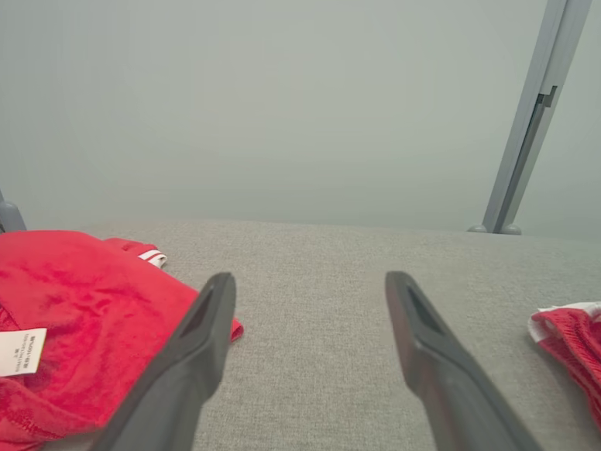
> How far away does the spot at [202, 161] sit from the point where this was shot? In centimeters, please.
roughly 72.0 centimeters
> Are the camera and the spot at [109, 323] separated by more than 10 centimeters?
yes
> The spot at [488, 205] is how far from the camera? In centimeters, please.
roughly 72.5 centimeters
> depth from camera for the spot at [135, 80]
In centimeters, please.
roughly 66.4 centimeters
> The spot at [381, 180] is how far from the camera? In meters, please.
roughly 0.716 meters
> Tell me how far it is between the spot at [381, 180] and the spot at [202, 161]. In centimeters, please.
roughly 33.4 centimeters
